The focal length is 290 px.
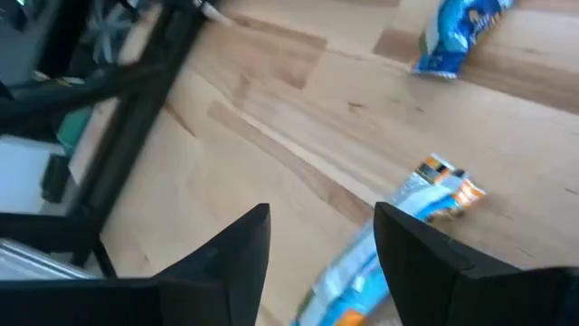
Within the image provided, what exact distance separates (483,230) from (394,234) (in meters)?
0.093

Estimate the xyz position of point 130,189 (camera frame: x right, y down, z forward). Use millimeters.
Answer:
(-198, 31, 355)

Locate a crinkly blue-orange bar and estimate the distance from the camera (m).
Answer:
[364, 263], 0.156 m

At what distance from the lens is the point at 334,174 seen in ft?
0.658

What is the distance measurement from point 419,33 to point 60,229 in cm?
41.6

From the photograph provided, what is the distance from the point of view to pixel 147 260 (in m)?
0.305

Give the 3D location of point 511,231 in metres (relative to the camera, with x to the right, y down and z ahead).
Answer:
(0.106, 0.033, 0.141)

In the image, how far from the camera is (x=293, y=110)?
0.232m

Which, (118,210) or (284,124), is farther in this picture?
(118,210)

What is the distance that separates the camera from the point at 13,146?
2.552 metres

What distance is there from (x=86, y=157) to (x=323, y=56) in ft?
1.299

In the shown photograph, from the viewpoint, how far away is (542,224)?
13.5 cm

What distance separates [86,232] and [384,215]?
0.398m

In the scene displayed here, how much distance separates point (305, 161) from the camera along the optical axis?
0.709 ft

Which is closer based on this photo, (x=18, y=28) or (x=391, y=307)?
(x=391, y=307)

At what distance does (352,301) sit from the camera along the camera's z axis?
15.4cm

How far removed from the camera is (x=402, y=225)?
8.2 centimetres

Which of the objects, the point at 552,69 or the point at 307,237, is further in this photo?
the point at 307,237
